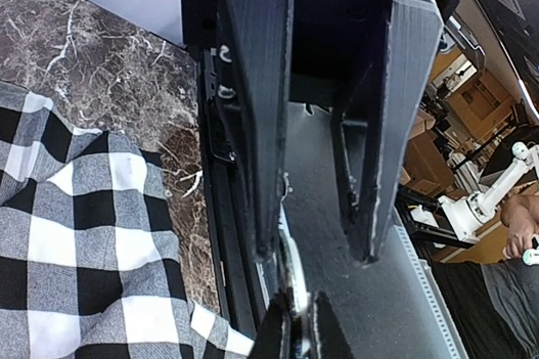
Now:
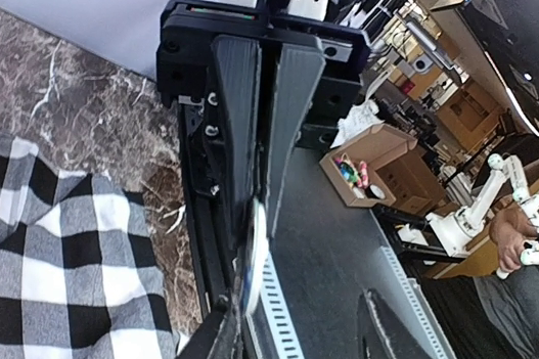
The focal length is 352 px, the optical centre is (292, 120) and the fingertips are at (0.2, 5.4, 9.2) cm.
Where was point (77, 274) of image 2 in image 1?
[88, 235]
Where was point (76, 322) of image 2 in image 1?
[85, 287]
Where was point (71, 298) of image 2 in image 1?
[80, 260]
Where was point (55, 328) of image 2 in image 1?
[63, 293]
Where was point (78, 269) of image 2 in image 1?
[89, 230]
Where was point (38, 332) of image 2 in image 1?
[43, 297]
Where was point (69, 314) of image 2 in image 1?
[77, 278]
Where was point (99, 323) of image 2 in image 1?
[110, 289]
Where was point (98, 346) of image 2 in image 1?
[108, 313]
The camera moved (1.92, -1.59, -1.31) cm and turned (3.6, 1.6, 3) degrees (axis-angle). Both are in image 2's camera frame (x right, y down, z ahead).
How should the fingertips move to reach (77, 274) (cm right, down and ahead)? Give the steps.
Match in image 1: (88, 235)
Lens distortion: too large to triangulate
Depth by eye ≈ 24.6 cm
Right of the camera ≈ -18.7 cm
Down from the camera ≈ 13.5 cm
Offset = (right, down, depth) - fingertips = (-18.7, 13.5, 24.6) - (0.2, 5.4, 9.2) = (-18.9, 8.1, 15.4) cm
Between the fingers? no
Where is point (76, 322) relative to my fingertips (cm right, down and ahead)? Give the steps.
Match in image 1: (85, 287)
Lens distortion: too large to triangulate
Depth by eye ≈ 21.2 cm
Right of the camera ≈ -17.3 cm
Down from the camera ≈ 16.2 cm
Offset = (right, down, depth) - fingertips = (-17.3, 16.2, 21.2) - (0.2, 5.4, 9.2) = (-17.5, 10.8, 12.0) cm
Between the fingers? no
